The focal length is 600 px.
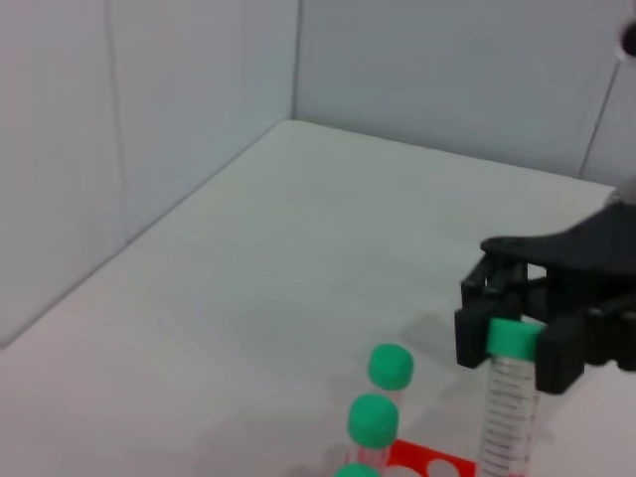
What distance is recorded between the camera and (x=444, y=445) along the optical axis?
0.387m

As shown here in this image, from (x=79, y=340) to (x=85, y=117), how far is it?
0.156 m

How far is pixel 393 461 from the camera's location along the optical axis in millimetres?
308

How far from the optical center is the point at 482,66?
709 millimetres

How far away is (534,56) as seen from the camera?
688mm

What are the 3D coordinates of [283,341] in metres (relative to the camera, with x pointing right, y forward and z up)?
(-0.021, 0.450, -0.075)

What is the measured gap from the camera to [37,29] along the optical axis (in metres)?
0.359

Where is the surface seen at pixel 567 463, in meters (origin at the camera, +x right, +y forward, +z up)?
(0.162, 0.386, -0.141)

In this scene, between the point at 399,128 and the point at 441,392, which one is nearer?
the point at 441,392

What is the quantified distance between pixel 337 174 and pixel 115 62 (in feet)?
1.007

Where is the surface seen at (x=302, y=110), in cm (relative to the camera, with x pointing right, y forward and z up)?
(-1.2, 80.9, 17.4)

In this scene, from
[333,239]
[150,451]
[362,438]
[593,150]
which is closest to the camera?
[362,438]

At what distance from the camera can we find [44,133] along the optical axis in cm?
39.1

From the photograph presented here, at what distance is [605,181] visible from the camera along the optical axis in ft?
2.423

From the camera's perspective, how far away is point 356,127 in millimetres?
798

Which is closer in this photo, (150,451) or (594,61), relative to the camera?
(150,451)

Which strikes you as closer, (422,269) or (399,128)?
(422,269)

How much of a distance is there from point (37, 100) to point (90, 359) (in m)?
0.173

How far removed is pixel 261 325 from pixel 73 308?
141 millimetres

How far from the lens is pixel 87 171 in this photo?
1.462 feet

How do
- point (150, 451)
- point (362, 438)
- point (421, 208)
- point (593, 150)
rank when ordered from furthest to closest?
point (593, 150)
point (421, 208)
point (150, 451)
point (362, 438)

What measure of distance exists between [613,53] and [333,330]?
1.504 ft

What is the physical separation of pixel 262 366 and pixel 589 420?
22.7cm
